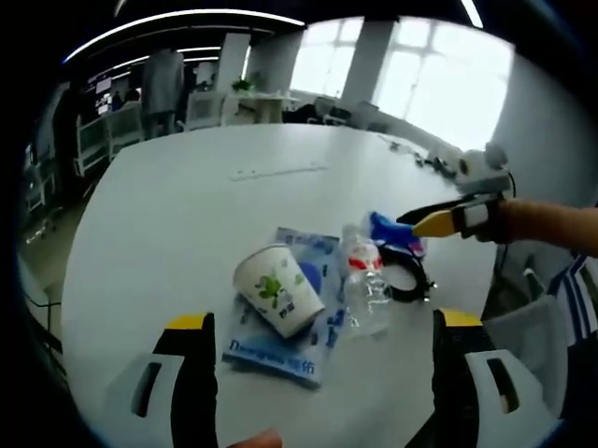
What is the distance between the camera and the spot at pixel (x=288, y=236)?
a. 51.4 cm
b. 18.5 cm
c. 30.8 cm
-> c.
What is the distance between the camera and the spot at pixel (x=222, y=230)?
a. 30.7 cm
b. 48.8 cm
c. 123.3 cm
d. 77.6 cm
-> a.
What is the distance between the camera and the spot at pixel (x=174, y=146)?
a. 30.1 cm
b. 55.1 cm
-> b.
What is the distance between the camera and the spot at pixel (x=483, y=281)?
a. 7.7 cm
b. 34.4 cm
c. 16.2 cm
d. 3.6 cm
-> b.
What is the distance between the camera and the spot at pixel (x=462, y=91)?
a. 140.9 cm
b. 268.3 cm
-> a.
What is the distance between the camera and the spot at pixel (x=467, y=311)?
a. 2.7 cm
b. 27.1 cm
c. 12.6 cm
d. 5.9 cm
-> b.
